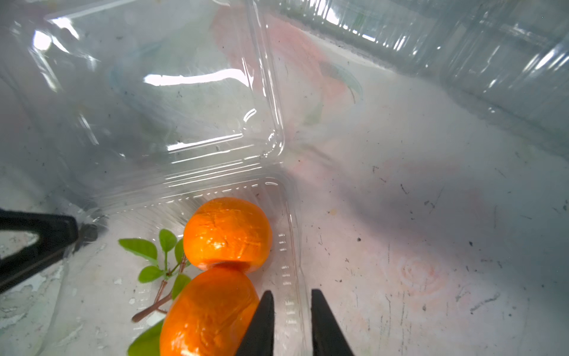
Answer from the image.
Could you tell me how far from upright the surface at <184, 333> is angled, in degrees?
69°
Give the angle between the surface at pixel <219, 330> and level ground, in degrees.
38°
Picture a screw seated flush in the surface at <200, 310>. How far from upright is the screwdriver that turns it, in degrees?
38°
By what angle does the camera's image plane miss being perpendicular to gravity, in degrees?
11°
